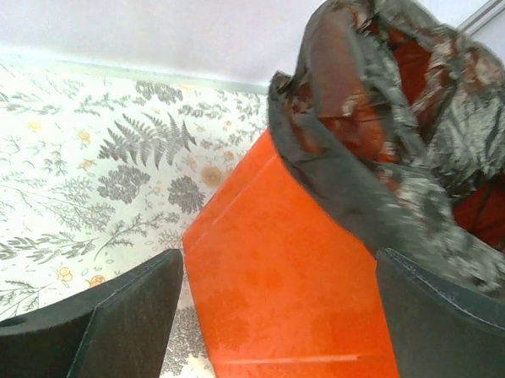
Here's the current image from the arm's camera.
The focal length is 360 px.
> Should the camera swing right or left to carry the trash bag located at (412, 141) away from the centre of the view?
left
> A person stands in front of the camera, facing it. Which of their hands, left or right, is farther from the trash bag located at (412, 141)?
right
